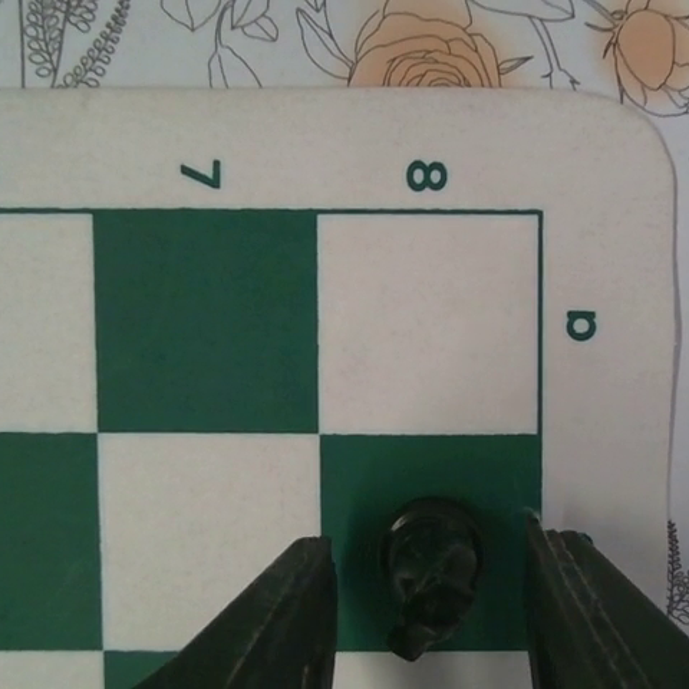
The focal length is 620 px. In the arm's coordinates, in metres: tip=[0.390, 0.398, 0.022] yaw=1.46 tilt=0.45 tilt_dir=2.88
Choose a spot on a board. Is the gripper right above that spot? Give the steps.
Board: pixel (218, 319)
Going straight down, the gripper lands at: (443, 569)
Error right in the picture ≈ -0.036 m
Error up in the picture ≈ 0.040 m
Picture right, in the arm's axes = (cos(yaw), sin(yaw)) = (cos(1.46), sin(1.46)) = (0.111, 0.994)
Picture up, in the arm's axes = (-sin(yaw), cos(yaw)) = (-0.994, 0.111)
Move = error right × picture right + error up × picture up = -0.036 × (0.111, 0.994) + 0.040 × (-0.994, 0.111) = (-0.044, -0.031) m
Target = tip + move = (0.390, 0.398) + (-0.044, -0.031) = (0.346, 0.367) m
Length of the move = √((-0.044)² + (-0.031)²) = 0.054 m
Lined up (within 0.02 m)? 0.054 ≥ 0.02, so no
